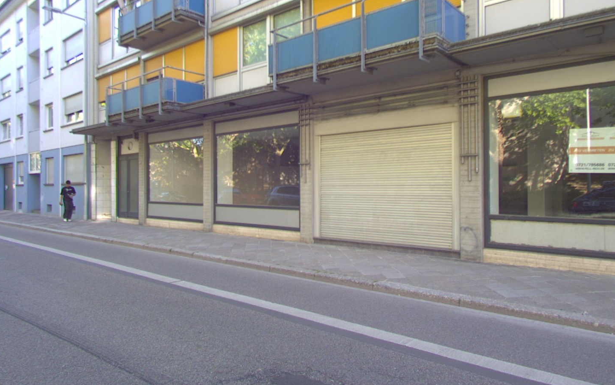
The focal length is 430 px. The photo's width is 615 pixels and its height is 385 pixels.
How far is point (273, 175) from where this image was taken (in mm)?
20830

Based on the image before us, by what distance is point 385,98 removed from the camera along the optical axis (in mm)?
9221

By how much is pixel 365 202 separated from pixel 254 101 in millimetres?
3966

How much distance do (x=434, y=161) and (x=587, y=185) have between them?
13137 mm

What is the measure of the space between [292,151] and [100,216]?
31.2ft

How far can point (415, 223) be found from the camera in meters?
8.84

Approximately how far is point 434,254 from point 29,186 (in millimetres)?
24359

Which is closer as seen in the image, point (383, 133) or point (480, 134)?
point (480, 134)

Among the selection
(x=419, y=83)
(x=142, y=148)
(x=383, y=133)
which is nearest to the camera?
(x=419, y=83)

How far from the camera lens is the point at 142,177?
15.6 m

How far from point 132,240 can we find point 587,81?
1131 centimetres

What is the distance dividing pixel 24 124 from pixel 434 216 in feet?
82.1

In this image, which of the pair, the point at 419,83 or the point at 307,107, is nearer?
the point at 419,83

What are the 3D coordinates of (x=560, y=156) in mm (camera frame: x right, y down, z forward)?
(8064, -1133, 13861)

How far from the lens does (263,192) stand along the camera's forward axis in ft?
66.4

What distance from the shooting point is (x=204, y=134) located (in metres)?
13.1

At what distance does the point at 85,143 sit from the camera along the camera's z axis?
1810 centimetres

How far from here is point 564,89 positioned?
716 cm

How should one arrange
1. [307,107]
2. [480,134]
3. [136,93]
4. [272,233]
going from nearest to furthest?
1. [480,134]
2. [307,107]
3. [272,233]
4. [136,93]

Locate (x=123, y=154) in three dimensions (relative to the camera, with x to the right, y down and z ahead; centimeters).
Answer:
(-738, -150, 1675)

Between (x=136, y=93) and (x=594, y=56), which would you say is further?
(x=136, y=93)

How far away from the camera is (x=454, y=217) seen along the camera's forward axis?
8.34 m

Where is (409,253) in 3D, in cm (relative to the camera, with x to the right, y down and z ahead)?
(211, 121, 890)
